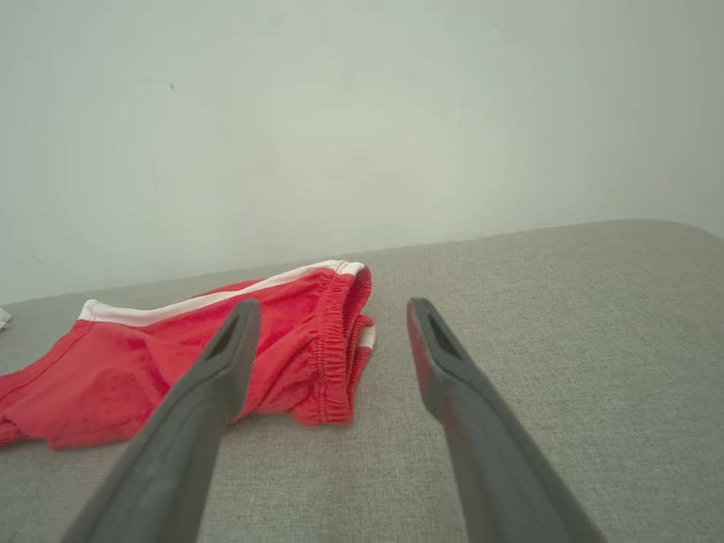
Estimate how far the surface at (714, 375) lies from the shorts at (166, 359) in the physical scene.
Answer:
About 333 mm apart.
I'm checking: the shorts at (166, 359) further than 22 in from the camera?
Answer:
No.
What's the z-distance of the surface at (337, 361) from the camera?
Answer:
About 199 mm.
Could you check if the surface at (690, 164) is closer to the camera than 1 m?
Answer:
Yes.
